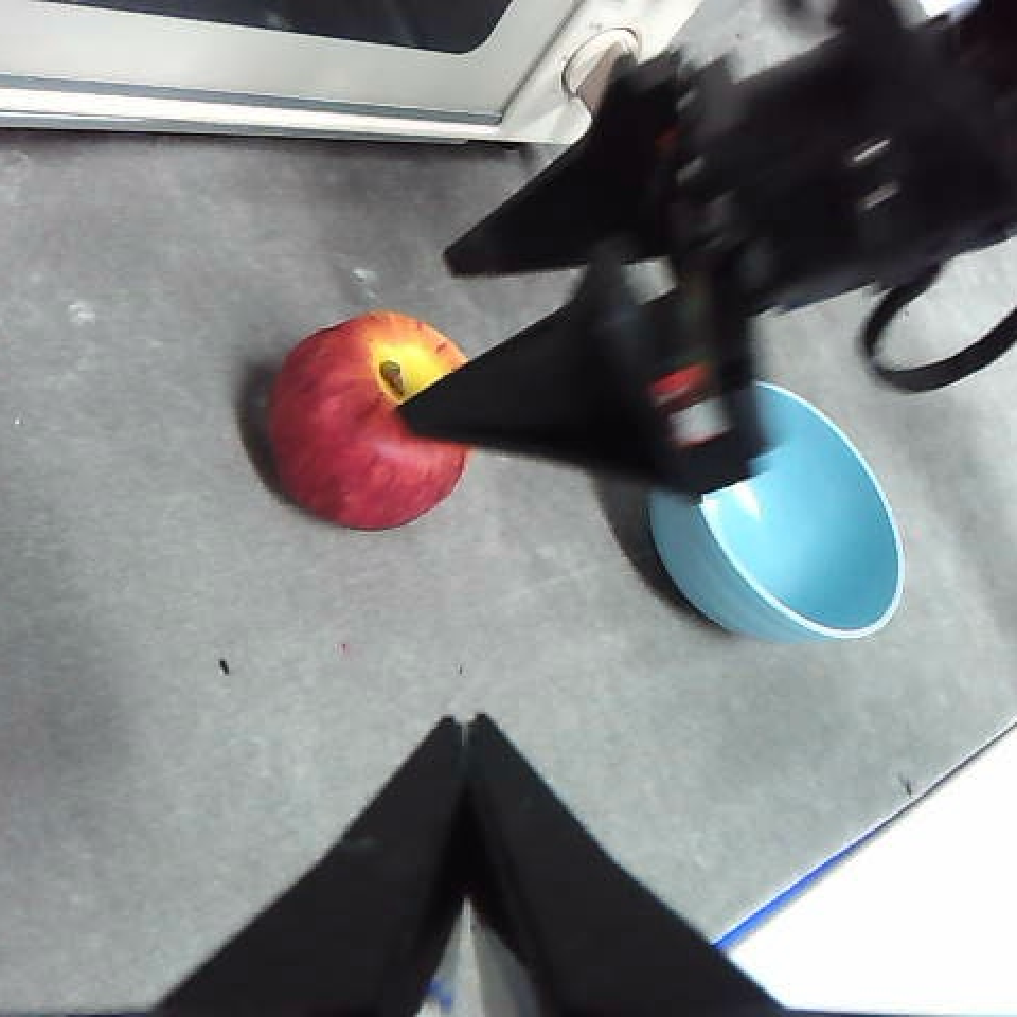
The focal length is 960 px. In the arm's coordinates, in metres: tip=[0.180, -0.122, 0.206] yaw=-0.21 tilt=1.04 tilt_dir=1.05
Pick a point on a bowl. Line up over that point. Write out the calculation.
Bowl: pixel (787, 532)
Going straight down, the gripper lands at: (154, 977)
Gap right in the image ≈ 0.262 m
Gap up in the image ≈ 0.210 m
Image right, in the arm's axes = (cos(yaw), sin(yaw)) = (cos(-0.21), sin(-0.21)) = (0.978, -0.208)
Image up, in the arm's axes = (-sin(yaw), cos(yaw)) = (0.208, 0.978)
Move = gap right × image right + gap up × image up = 0.262 × (0.978, -0.208) + 0.210 × (0.208, 0.978) = (0.300, 0.151) m
Goal = tip + move = (0.180, -0.122) + (0.300, 0.151) = (0.480, 0.029) m
Length of the move = √(0.300² + 0.151²) = 0.336 m
Lined up to begin with (within 0.02 m)? 0.336 ≥ 0.02, so no
